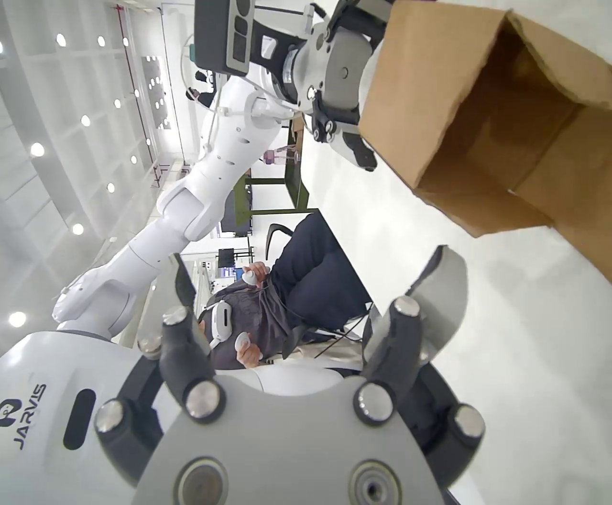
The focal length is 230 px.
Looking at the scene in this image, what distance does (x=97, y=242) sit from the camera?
15.341 ft

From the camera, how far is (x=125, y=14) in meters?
5.01

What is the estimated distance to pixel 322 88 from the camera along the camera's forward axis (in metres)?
0.19

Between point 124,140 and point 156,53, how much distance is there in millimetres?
2417

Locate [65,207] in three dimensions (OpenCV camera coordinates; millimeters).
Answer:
(-4251, -588, 3980)

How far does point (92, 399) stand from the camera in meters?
0.28

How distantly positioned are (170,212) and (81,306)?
0.25m

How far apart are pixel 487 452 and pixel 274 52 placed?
41.5cm

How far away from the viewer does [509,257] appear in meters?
0.14

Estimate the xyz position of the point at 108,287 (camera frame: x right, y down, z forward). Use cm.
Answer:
(-36.3, 9.3, 42.6)

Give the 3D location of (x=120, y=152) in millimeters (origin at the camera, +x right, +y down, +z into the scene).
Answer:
(-4317, -2143, 5436)

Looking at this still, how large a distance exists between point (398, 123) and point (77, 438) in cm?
46.1

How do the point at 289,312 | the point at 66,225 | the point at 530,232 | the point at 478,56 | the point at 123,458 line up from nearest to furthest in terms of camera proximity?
the point at 123,458 < the point at 478,56 < the point at 530,232 < the point at 289,312 < the point at 66,225

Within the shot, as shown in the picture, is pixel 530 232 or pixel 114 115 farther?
pixel 114 115

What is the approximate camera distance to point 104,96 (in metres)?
4.90

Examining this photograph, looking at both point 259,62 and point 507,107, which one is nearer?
point 507,107

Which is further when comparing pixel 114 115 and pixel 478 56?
pixel 114 115

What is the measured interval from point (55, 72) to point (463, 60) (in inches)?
251.41

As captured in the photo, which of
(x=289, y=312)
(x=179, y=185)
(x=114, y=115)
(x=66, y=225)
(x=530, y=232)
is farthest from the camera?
(x=114, y=115)

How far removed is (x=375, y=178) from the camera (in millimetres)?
296

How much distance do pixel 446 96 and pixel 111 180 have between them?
6771mm

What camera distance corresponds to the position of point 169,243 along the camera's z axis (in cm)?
43.6

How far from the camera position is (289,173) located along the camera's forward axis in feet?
4.40
